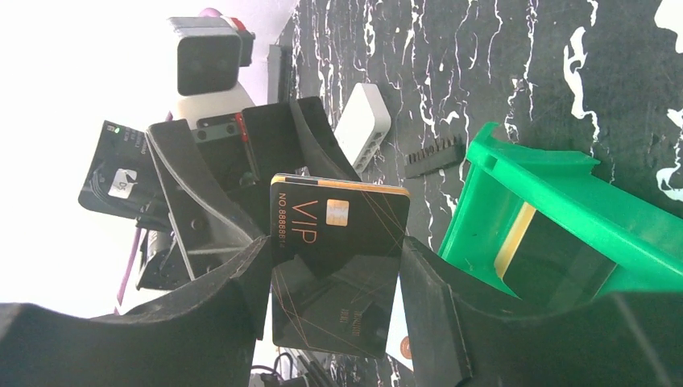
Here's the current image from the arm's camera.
The z-distance from the camera to the surface at (304, 197) is 13.4 centimetres.
The distance between the lens and the surface at (372, 192) is 13.1 centimetres.
Of the surface at (307, 228) and the surface at (550, 133), the more distant from the viewpoint is the surface at (550, 133).
The surface at (518, 312) lies at a distance from the surface at (550, 133) of about 19.9 centimetres.
